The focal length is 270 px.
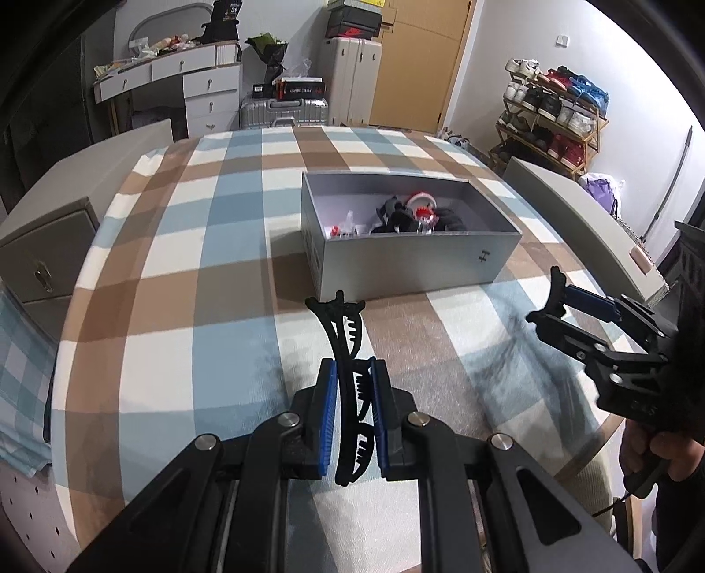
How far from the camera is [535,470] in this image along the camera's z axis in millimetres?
50

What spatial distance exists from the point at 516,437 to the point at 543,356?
9.0 centimetres

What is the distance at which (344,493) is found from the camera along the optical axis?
0.412ft

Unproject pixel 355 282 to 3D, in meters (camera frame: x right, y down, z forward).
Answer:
(0.002, -0.014, 0.198)

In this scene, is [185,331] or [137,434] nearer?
[137,434]

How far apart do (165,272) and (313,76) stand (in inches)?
79.54

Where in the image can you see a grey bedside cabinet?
(44, 264)

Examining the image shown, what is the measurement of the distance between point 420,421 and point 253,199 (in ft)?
0.97

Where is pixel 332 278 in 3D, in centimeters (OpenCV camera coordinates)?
(-1.5, -1.6, 18.7)

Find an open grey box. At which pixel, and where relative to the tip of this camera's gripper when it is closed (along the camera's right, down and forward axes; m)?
[419,260], offset (0.049, -0.064, 0.063)

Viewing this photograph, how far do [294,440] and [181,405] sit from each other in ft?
0.38

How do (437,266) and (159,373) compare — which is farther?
(437,266)

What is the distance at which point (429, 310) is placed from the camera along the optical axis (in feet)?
0.71

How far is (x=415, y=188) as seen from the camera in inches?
9.74

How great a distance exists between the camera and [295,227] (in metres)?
0.26

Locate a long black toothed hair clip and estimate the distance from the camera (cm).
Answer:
(341, 326), 12.9 cm

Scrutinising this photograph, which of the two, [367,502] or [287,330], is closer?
[367,502]

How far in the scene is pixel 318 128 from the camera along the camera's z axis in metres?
0.49

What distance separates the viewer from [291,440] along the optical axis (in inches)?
2.85

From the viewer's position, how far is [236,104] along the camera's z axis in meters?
1.17
